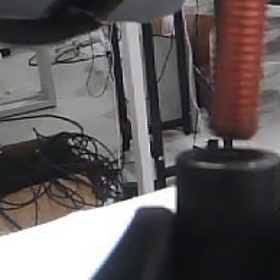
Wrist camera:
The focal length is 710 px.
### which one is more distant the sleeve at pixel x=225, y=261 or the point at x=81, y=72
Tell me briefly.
The point at x=81, y=72 is deeper.

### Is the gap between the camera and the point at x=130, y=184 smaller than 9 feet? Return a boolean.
true

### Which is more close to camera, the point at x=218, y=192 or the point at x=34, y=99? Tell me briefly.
the point at x=218, y=192

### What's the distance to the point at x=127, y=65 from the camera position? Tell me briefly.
It's roughly 6.4 feet from the lens.

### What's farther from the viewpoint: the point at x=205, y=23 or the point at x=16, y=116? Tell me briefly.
Looks like the point at x=16, y=116.

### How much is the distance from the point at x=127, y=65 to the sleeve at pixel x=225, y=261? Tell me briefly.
Just about 6.1 feet.

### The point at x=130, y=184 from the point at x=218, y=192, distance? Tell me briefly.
They're about 6.7 feet apart.

